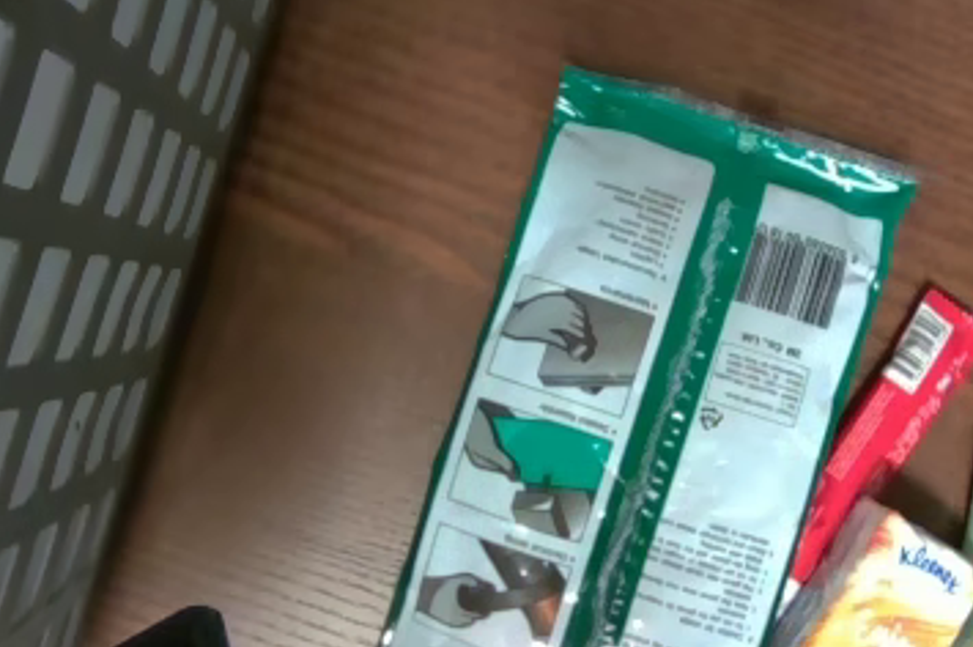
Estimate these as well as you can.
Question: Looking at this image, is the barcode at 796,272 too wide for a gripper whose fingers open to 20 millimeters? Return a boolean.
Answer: true

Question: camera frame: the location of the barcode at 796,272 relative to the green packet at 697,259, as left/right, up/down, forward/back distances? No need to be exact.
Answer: 36 millimeters to the right, 5 millimeters down, 2 millimeters forward

